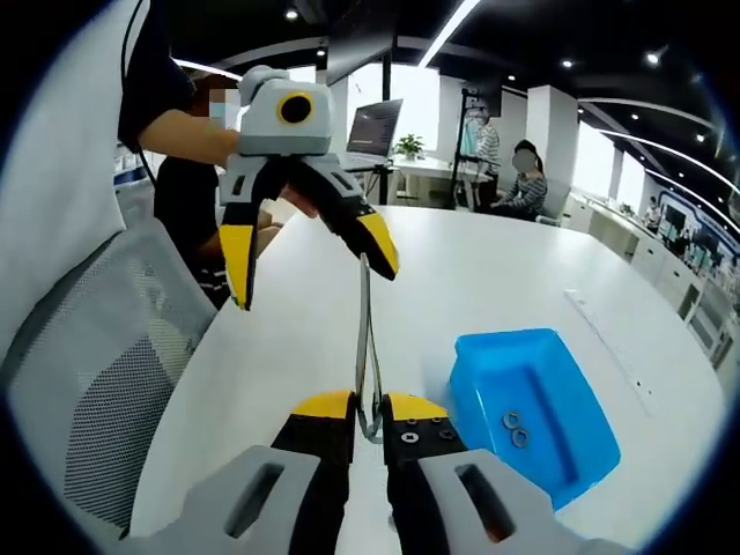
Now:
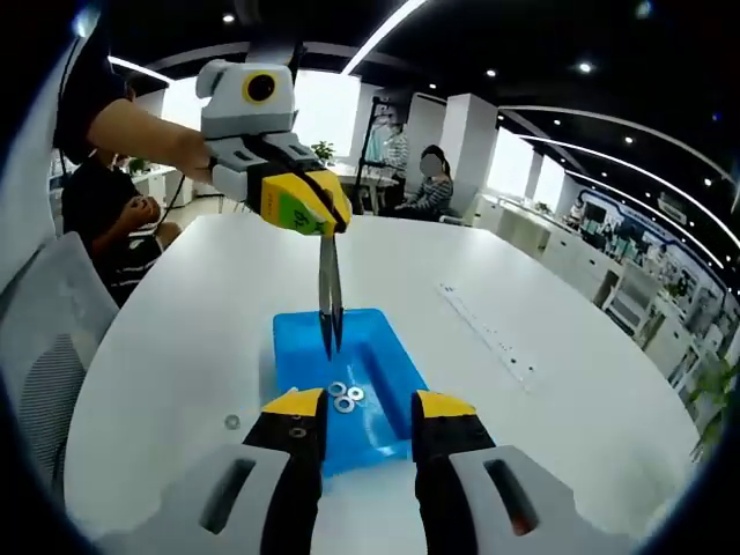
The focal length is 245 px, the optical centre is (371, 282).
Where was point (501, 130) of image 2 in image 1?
[582, 124]
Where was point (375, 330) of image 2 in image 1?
[547, 352]
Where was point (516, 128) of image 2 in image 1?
[596, 123]
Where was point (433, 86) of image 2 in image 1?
[511, 77]
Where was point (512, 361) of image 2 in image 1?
[638, 383]
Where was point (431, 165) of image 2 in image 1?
[525, 161]
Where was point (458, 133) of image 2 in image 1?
[542, 127]
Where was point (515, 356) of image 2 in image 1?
[639, 378]
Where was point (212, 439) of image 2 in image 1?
[369, 493]
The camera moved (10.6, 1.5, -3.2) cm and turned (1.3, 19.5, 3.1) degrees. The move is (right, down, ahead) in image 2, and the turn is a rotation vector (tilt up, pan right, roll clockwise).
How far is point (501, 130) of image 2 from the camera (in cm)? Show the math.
Match in image 1: (582, 124)
Lens distortion: too large to triangulate
Depth: about 395.0 cm
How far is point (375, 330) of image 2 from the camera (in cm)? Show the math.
Match in image 1: (547, 352)
Lens distortion: too large to triangulate
Depth: about 28.3 cm
